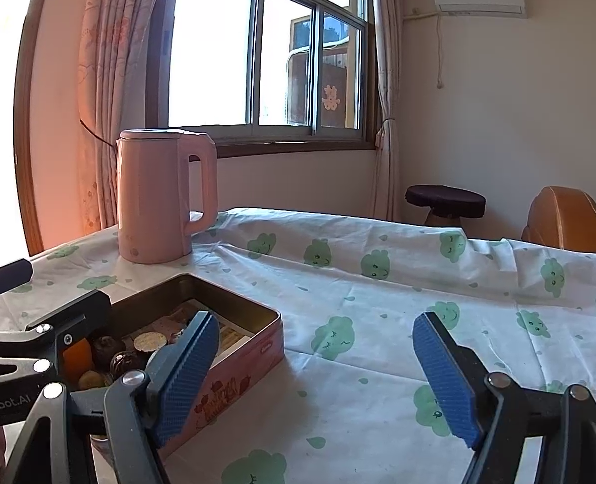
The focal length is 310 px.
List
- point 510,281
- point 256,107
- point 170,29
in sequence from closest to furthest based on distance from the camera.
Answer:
point 510,281 → point 170,29 → point 256,107

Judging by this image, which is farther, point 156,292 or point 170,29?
point 170,29

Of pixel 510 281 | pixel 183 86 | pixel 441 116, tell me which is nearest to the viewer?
pixel 510 281

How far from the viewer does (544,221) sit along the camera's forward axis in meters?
1.173

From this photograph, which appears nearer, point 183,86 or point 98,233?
point 98,233

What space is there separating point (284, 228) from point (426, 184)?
2244 millimetres

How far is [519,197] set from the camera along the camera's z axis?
6.330ft

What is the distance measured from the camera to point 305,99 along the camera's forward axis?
1.834 metres

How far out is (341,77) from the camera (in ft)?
6.798

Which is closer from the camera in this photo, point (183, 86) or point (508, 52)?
point (183, 86)

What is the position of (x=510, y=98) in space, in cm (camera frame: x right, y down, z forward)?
(162.2, -109.9, 176.5)

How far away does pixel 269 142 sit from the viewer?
160.9 centimetres

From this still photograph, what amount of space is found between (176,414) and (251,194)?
1530 millimetres

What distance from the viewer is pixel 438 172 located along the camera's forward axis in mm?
2327

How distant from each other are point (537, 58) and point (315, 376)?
2660 millimetres

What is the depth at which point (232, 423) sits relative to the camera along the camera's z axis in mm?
205

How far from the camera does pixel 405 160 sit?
8.108ft

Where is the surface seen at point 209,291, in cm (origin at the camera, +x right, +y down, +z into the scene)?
(-10.1, 5.6, 33.6)

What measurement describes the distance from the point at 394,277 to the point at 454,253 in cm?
10.0

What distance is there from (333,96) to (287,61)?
505mm

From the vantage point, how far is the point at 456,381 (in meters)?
0.076

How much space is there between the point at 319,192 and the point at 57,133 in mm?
1534

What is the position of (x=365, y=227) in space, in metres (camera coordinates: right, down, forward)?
(0.108, -0.023, 0.485)
